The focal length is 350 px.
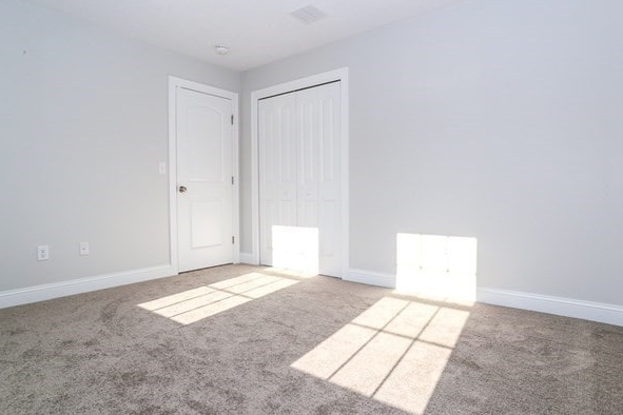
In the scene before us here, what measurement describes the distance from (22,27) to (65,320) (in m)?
2.40

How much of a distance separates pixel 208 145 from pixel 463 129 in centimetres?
287

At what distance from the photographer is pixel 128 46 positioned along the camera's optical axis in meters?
3.51

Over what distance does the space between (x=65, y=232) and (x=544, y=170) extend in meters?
3.99

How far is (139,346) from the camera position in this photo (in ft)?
6.75

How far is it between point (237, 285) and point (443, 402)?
235cm

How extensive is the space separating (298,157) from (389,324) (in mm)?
2257

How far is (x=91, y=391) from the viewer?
1.58 meters

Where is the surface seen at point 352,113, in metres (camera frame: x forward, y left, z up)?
(3.55, -0.42, 0.96)

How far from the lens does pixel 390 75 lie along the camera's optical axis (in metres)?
3.31

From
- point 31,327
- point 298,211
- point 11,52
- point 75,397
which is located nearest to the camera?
point 75,397

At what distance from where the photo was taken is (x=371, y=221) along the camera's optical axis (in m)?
3.46

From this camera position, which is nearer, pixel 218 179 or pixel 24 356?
pixel 24 356

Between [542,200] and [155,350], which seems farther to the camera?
[542,200]

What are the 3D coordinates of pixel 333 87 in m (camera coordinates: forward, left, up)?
(3.70, -0.24, 1.28)

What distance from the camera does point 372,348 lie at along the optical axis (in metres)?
2.03

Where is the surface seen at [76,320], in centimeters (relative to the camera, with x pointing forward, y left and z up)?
(248, 168, -81)

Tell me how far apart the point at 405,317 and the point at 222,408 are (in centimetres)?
151

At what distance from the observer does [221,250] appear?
4463 millimetres

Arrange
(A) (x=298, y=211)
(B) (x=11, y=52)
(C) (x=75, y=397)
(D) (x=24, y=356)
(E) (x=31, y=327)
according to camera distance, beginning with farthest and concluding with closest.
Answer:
(A) (x=298, y=211)
(B) (x=11, y=52)
(E) (x=31, y=327)
(D) (x=24, y=356)
(C) (x=75, y=397)

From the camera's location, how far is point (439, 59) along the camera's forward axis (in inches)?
119

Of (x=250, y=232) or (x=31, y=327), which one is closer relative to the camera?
(x=31, y=327)

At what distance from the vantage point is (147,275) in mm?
3672
